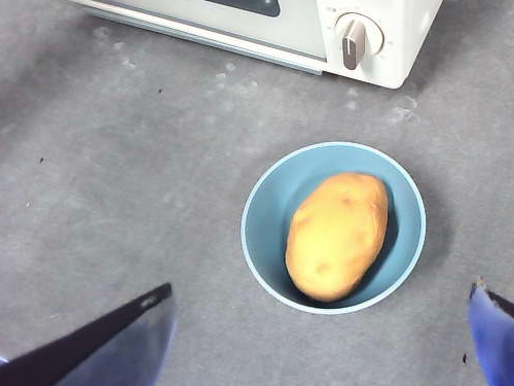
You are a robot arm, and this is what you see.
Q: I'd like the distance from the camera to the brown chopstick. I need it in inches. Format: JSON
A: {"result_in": null}
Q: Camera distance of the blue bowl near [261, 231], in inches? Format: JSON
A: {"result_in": 12.8}
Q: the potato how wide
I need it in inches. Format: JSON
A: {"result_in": 2.5}
